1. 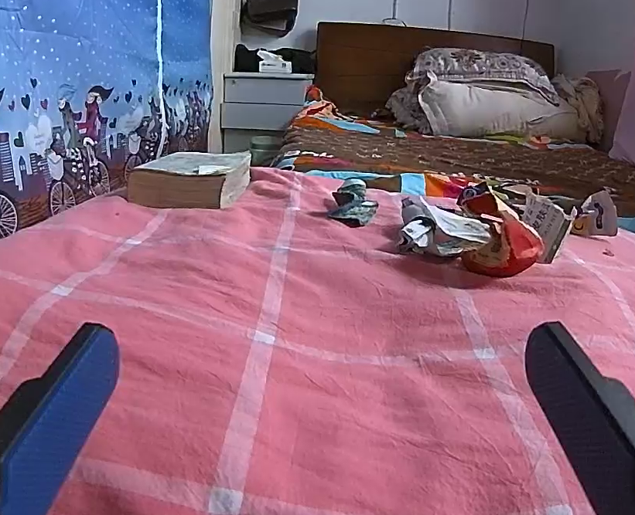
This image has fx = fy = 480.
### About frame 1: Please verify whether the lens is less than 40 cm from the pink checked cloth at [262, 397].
Yes

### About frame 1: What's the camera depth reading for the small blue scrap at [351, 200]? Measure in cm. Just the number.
39.9

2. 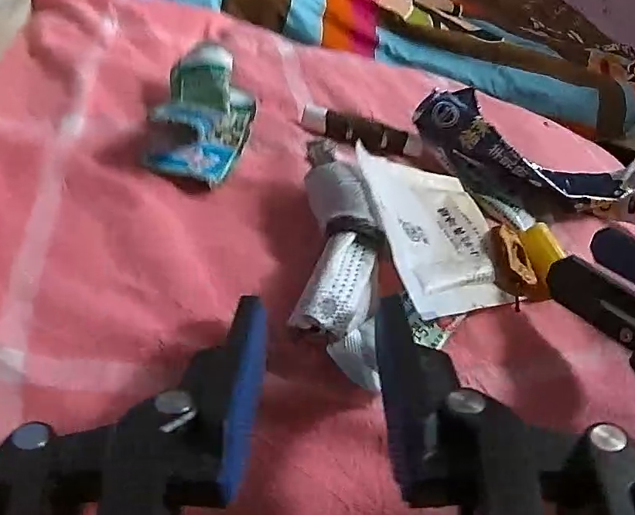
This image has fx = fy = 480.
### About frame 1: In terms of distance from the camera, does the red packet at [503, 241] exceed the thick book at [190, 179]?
No

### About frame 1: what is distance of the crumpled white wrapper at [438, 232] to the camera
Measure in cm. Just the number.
32.5

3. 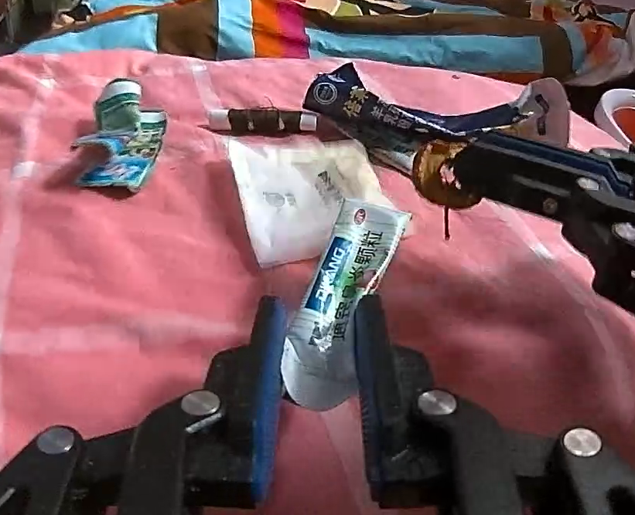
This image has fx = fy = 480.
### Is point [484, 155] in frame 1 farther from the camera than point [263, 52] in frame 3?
Yes

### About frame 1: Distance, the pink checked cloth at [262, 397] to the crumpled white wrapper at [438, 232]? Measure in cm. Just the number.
19.5

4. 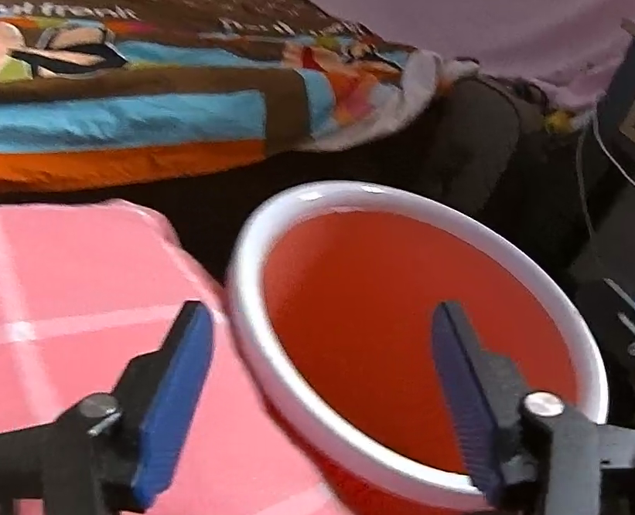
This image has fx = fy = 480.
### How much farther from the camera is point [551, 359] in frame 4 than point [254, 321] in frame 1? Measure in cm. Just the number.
10.4

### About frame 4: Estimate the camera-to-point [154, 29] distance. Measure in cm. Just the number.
74.7

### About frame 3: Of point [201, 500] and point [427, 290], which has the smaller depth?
point [201, 500]

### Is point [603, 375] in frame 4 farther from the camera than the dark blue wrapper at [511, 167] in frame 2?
Yes

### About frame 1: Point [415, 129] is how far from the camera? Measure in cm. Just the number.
211.0

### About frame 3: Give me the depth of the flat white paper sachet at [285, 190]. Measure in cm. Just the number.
18.8

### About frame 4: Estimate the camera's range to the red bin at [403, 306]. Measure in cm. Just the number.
43.2

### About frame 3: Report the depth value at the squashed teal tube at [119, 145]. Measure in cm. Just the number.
18.0

